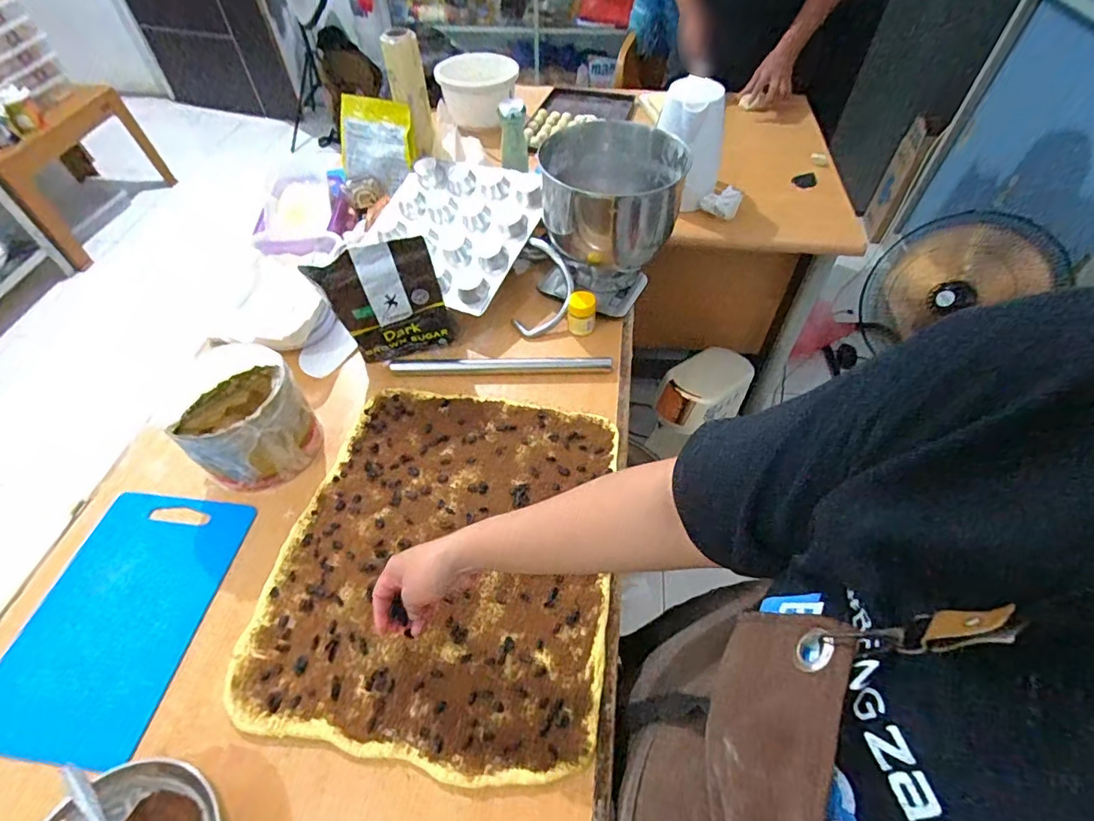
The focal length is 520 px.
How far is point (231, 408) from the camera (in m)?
0.619
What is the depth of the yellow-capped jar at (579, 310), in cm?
85.1
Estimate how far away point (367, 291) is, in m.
0.748
